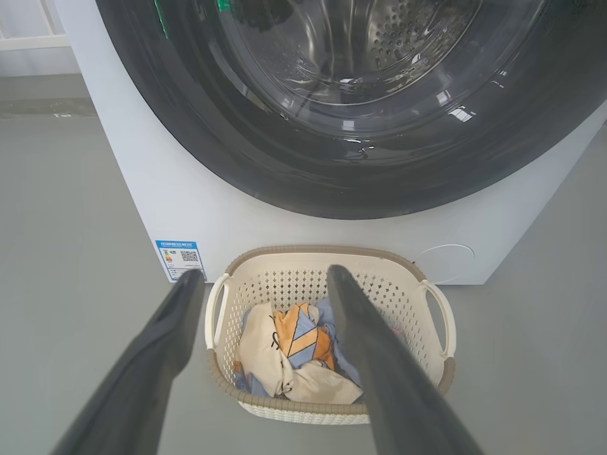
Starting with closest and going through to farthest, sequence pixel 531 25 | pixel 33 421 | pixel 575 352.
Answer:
pixel 531 25
pixel 33 421
pixel 575 352

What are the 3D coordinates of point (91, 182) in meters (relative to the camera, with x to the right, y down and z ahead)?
(-0.566, -0.118, 0.777)

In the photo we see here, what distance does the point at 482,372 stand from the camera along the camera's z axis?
1.602 feet

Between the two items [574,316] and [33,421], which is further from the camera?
[574,316]

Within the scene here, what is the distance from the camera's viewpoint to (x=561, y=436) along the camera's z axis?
430 mm

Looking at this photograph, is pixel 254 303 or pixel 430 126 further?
pixel 254 303

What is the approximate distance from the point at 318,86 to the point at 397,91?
0.091 m

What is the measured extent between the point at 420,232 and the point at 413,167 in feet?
0.488

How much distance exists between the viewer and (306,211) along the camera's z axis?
0.391 m

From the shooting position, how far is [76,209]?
69.9 centimetres

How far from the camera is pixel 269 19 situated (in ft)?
0.985

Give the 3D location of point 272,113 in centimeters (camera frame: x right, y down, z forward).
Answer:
(-3.4, -12.3, 33.4)

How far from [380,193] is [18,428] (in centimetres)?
57.2

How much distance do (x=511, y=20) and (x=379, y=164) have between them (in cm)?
17.6

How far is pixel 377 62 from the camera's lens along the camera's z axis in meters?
0.348

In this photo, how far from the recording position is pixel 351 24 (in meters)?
0.320

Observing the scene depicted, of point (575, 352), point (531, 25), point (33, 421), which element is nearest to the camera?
point (531, 25)

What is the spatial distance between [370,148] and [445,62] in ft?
0.385

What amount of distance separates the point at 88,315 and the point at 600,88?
28.59 inches

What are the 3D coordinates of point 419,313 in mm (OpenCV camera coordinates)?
(152, 114, 431)

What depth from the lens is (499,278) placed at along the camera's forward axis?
616 mm

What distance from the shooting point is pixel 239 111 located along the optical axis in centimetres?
31.6

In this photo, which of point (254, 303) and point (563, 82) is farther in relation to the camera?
point (254, 303)
